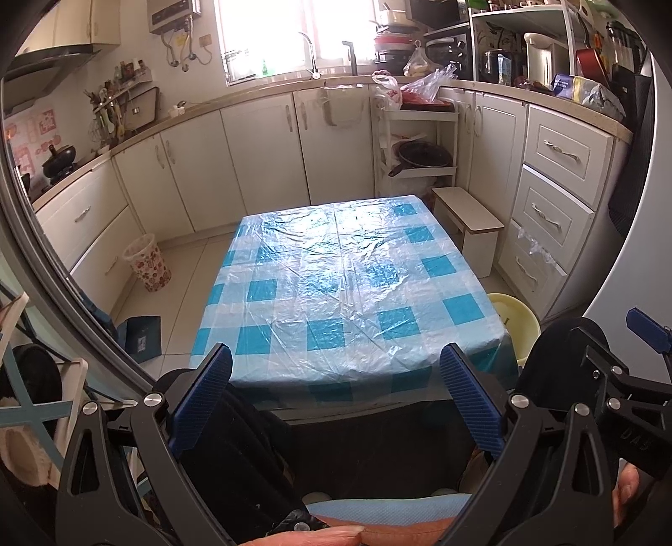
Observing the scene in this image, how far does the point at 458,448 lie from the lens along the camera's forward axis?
20.76 inches

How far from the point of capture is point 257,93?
0.977 m

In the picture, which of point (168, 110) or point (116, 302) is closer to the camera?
point (116, 302)

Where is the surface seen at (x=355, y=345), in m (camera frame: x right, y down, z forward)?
(0.029, 0.101, 0.355)

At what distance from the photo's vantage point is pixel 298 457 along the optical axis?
0.576m

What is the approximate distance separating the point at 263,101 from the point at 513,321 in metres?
1.343

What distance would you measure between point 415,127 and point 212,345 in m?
1.319

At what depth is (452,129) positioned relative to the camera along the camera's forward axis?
100.7 cm

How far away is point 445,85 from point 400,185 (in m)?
0.586

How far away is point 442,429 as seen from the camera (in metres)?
0.584

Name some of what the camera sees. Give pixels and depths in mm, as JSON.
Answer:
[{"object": "low table", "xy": [348, 286], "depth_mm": 452}, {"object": "yellow basin", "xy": [514, 318], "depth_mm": 588}, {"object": "white stool", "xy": [470, 222], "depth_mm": 865}, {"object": "floral waste basket", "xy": [147, 262], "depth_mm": 1059}]

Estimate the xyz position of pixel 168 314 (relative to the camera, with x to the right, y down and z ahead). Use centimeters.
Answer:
(-78.1, 19.4, 102.6)

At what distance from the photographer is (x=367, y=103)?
3.506 ft

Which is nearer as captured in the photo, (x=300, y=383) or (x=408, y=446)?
(x=300, y=383)

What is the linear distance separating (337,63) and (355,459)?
6.829 feet

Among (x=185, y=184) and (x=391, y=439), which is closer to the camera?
(x=391, y=439)

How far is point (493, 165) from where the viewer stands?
0.823 meters

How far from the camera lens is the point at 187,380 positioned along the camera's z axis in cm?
8.0
